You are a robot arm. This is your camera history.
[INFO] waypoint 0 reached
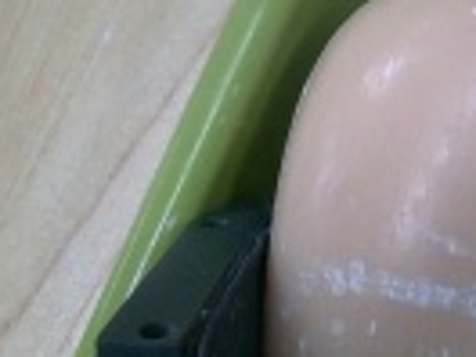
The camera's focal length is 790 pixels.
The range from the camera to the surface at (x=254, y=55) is 0.099 m.
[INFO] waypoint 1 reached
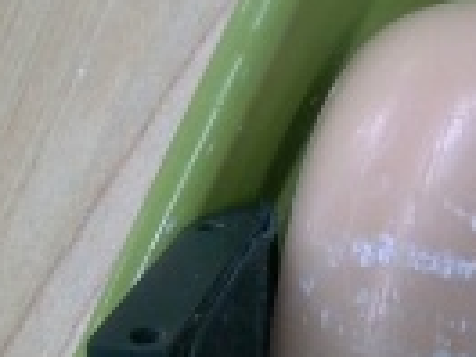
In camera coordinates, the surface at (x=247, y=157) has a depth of 0.096 m.
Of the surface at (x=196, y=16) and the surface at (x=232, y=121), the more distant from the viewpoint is the surface at (x=196, y=16).
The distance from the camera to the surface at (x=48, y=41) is 0.141 m.
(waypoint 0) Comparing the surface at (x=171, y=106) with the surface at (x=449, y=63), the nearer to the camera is the surface at (x=449, y=63).
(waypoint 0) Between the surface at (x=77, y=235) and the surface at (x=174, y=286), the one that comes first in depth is the surface at (x=174, y=286).
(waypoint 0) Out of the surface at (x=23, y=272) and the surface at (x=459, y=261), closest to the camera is the surface at (x=459, y=261).
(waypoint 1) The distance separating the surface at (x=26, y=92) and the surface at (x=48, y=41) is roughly 0.009 m.
